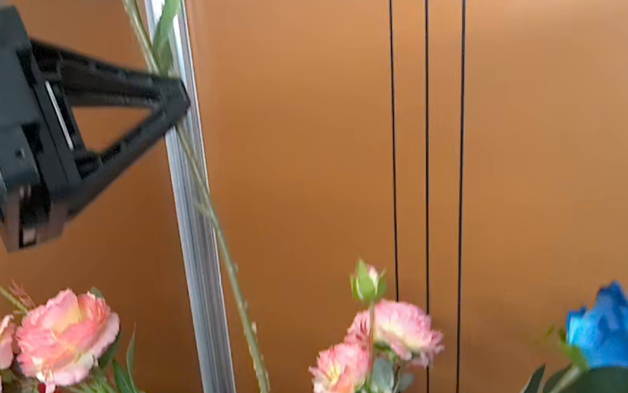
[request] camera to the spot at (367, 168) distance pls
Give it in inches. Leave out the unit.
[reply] 25.8
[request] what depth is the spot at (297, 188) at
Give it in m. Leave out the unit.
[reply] 0.726
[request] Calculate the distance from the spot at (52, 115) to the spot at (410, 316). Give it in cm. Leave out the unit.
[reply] 34.8
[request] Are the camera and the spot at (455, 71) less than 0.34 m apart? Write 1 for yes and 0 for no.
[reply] 0
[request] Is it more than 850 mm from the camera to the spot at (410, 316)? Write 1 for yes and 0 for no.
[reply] 0
